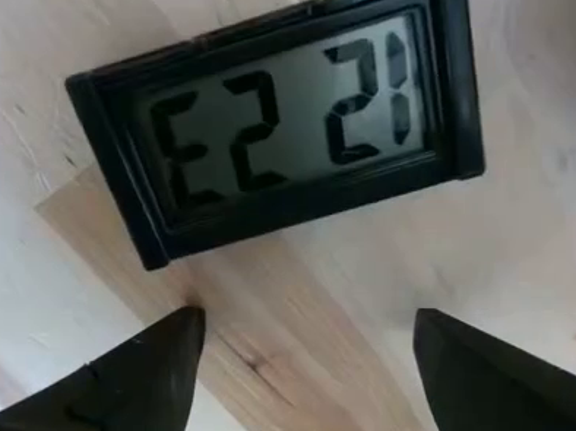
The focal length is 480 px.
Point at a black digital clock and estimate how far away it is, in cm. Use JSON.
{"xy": [293, 119], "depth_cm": 7.6}
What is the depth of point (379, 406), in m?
0.111
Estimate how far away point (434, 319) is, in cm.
9.8
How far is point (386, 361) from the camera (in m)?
0.106
